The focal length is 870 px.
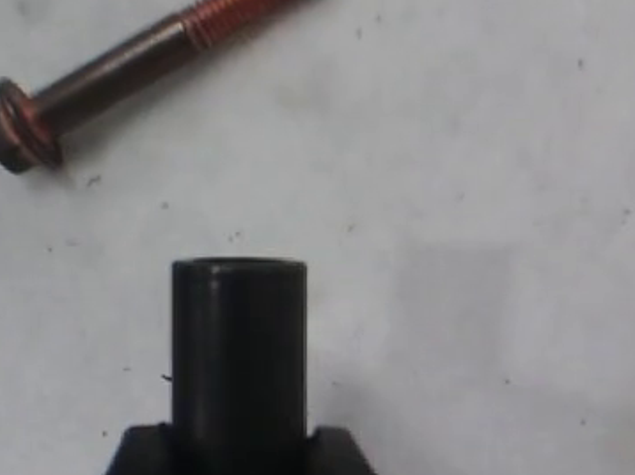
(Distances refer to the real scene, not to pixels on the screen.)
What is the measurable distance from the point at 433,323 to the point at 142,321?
2.21 inches

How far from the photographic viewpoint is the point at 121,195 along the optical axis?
0.174 meters

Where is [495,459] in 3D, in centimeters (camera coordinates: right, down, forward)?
(3.1, 3.9, 15.7)

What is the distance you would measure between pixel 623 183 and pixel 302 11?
68 millimetres

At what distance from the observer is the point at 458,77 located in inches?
6.61

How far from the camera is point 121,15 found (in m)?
0.180

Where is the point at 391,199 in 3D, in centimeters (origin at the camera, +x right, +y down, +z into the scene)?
(1.4, -0.7, 16.6)

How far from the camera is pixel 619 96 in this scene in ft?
0.535

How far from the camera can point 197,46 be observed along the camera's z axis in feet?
0.566

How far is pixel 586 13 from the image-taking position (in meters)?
0.166

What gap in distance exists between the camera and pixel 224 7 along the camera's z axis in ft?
0.561

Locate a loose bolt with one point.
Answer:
(153, 55)

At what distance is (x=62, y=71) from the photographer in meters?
0.180

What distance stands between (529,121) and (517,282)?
30 millimetres

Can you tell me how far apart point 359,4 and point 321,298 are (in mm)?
58
